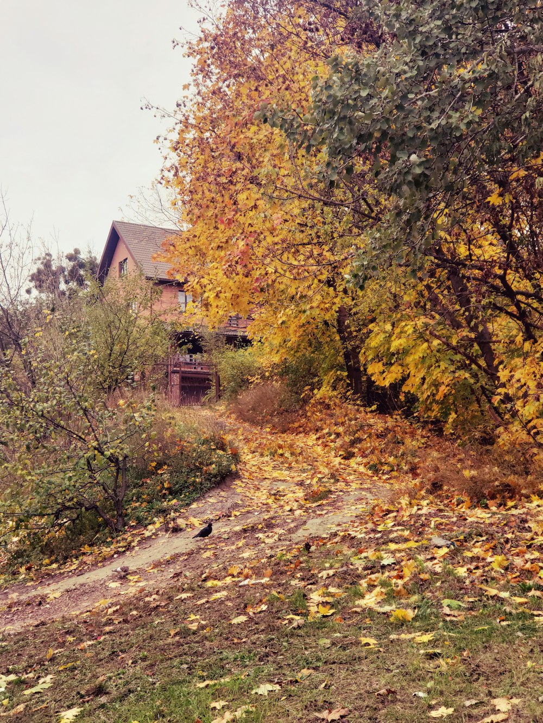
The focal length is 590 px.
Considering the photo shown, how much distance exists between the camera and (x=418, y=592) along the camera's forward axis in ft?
16.0

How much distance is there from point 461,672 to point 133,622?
130 inches

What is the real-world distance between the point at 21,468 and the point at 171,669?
5385mm

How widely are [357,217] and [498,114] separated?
4.63 metres

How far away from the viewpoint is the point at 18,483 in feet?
29.7

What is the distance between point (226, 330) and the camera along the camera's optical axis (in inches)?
1262

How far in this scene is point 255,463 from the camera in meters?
12.9

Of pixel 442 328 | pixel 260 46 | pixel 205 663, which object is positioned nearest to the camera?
pixel 205 663

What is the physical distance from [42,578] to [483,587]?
643cm

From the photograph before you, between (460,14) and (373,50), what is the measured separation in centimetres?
450

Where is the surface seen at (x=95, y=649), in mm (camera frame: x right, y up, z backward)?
(-1516, -2481, -5082)

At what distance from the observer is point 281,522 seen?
27.5 ft

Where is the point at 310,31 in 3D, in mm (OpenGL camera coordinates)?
(638, 5359, -9570)

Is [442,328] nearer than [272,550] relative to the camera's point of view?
No

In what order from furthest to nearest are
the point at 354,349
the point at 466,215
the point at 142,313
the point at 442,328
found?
1. the point at 142,313
2. the point at 354,349
3. the point at 442,328
4. the point at 466,215

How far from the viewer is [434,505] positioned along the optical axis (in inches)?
304

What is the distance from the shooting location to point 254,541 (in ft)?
25.2

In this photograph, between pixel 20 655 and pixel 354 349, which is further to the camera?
pixel 354 349

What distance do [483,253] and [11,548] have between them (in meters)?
8.99

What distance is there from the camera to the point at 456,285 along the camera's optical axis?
9398 millimetres

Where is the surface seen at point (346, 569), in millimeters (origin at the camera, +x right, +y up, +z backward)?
(733, -2026, -5754)

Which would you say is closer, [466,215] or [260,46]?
[466,215]

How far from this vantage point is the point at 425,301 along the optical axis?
371 inches
